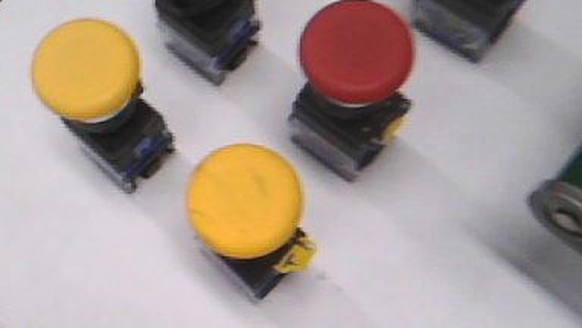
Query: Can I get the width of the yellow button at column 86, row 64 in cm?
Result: approx. 3.8cm
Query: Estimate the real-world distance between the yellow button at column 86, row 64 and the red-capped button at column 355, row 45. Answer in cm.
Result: approx. 9.4cm
